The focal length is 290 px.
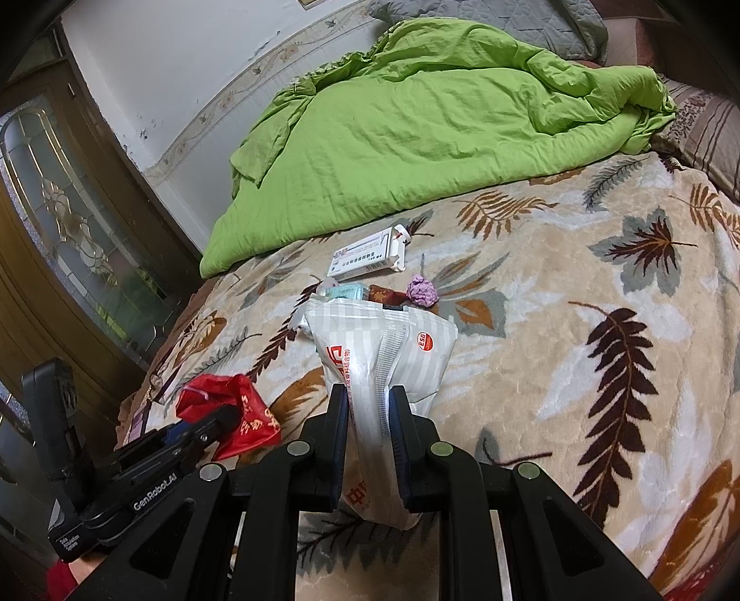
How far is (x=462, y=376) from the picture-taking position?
0.21 metres

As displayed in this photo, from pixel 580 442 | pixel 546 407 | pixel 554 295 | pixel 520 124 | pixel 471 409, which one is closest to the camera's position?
pixel 580 442

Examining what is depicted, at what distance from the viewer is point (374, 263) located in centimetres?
36.2

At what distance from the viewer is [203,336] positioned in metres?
0.50

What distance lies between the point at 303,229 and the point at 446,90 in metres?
0.45

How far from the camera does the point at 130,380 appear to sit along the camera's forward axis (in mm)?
729

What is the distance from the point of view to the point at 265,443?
16.9cm

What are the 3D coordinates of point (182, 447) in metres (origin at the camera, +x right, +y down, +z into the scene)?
(-0.112, 0.086, 0.128)

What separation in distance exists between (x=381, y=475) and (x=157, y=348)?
3.739 feet

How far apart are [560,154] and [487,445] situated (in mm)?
482

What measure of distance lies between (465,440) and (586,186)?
1.366 ft

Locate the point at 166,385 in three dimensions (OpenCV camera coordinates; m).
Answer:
(-0.398, 0.159, 0.440)

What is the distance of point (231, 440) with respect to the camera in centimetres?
16.7

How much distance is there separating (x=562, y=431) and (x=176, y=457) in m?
0.23

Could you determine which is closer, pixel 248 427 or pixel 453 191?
pixel 248 427

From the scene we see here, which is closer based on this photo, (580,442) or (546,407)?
(580,442)

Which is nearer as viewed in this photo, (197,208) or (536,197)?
(536,197)

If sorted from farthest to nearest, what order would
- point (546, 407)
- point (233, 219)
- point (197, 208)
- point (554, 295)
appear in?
point (197, 208)
point (233, 219)
point (554, 295)
point (546, 407)

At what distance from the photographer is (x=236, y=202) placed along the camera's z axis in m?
0.68

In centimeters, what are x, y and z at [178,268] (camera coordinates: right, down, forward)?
(-83.6, -15.3, 105.6)

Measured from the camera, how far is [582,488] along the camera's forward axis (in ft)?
0.34

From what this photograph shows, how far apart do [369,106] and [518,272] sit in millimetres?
543

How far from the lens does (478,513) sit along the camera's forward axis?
0.05 meters
